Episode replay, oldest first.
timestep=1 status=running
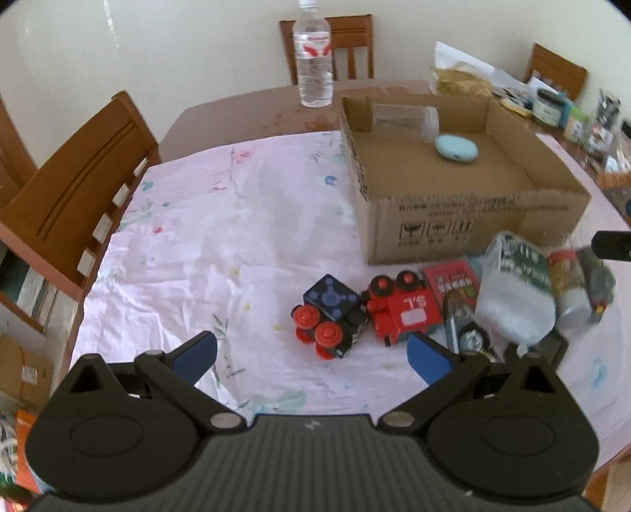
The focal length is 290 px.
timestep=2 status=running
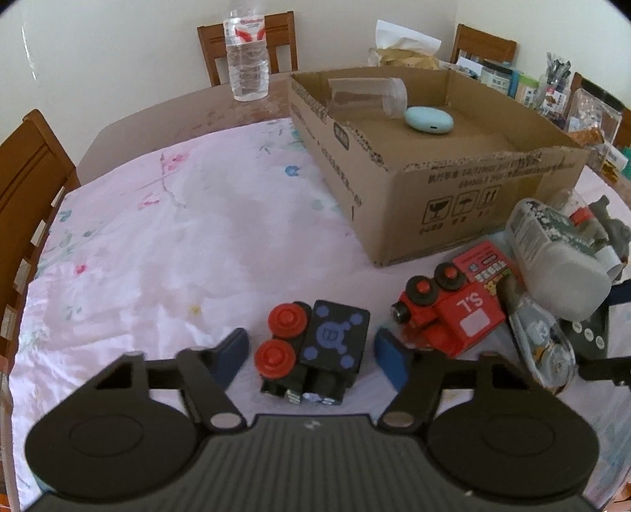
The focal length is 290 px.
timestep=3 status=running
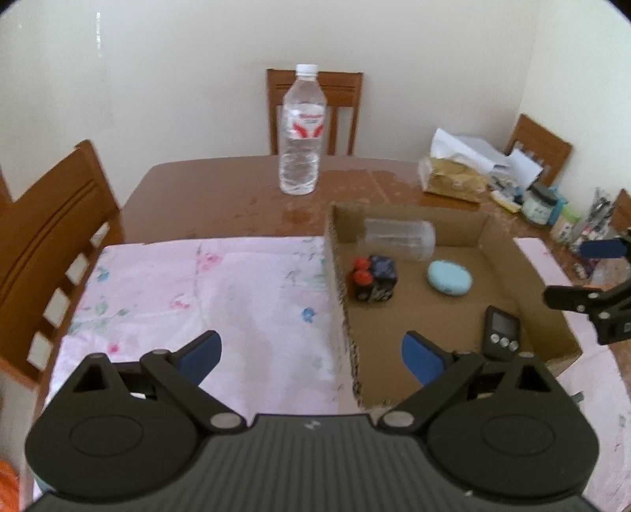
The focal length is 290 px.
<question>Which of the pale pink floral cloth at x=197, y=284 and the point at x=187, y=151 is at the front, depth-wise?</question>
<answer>pale pink floral cloth at x=197, y=284</answer>
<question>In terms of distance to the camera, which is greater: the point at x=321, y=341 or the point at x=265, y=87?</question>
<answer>point at x=265, y=87</answer>
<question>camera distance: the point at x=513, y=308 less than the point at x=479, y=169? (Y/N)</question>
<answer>Y</answer>
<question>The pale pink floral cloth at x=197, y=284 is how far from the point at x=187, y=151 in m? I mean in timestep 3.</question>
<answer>1.075</answer>
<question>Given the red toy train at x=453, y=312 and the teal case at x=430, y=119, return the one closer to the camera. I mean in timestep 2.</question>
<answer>red toy train</answer>
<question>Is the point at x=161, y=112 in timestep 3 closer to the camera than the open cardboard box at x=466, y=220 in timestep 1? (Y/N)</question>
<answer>N</answer>
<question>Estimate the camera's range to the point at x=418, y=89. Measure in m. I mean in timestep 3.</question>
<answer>1.085</answer>
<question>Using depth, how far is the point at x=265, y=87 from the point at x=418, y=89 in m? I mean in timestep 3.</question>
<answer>0.669</answer>
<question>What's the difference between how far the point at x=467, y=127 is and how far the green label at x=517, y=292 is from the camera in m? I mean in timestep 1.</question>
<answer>0.217</answer>
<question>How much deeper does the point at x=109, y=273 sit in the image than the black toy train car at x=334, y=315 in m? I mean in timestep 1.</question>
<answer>0.079</answer>
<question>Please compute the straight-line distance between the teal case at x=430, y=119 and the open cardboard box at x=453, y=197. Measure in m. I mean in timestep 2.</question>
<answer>0.180</answer>
